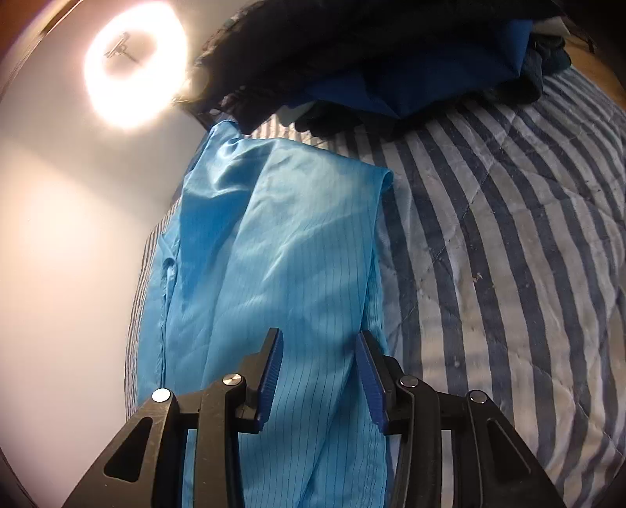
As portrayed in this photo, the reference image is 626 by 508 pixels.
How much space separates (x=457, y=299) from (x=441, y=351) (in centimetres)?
2.7

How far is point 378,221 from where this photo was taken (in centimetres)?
15.4

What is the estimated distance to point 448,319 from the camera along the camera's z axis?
0.348 feet

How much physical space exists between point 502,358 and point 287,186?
193mm

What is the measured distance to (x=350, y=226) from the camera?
148mm

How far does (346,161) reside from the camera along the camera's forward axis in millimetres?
170

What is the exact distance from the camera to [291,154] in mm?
213

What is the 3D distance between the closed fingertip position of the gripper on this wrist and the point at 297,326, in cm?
1.4

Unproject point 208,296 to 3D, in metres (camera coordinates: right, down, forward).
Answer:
(-0.107, 0.029, 0.242)

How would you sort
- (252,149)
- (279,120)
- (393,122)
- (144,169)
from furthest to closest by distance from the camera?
(144,169)
(252,149)
(279,120)
(393,122)

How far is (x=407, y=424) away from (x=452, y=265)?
0.279 ft

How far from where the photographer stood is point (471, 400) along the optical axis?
61 millimetres

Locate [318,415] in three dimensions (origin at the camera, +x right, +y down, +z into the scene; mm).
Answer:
(5, 81, 117)

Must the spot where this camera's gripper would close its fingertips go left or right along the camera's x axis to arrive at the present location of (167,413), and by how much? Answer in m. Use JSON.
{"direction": "left", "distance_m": 0.047}

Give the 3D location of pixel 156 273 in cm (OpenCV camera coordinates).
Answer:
(-28.4, 0.8, 39.2)

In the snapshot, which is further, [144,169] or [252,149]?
[144,169]

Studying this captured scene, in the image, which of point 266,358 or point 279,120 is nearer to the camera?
point 266,358

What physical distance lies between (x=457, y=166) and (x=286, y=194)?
0.133 metres

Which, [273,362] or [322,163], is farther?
[322,163]

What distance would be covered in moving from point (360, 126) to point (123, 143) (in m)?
0.900

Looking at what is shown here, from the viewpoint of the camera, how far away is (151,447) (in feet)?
0.145

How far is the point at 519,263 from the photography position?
3.51 inches

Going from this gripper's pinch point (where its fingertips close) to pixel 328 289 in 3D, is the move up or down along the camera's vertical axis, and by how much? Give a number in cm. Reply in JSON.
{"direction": "up", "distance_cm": 2.5}

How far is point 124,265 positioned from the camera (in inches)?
23.04

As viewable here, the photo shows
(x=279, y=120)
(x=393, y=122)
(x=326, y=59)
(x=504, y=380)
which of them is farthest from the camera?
(x=279, y=120)

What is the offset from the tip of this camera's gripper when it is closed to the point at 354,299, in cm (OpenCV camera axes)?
(2.4, -2.0, 0.3)

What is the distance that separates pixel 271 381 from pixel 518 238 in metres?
0.140
